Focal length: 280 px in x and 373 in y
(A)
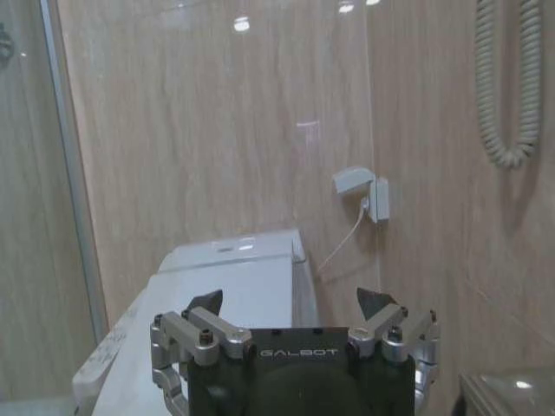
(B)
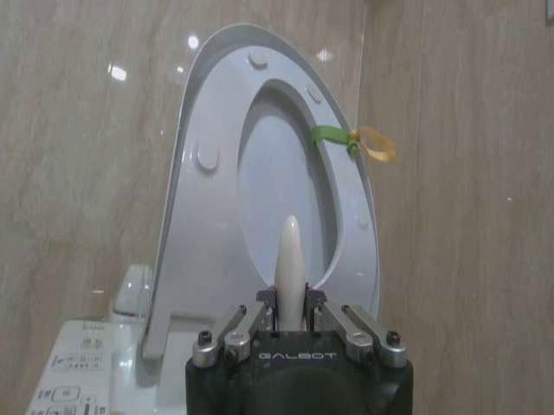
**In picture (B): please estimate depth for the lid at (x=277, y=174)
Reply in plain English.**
53.5 centimeters or so.

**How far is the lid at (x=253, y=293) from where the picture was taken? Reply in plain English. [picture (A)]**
Maybe 63.1 centimeters.

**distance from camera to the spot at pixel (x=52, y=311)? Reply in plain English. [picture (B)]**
I'd estimate 50.8 centimeters.

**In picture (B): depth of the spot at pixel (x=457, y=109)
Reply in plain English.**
I'd say 75.8 centimeters.

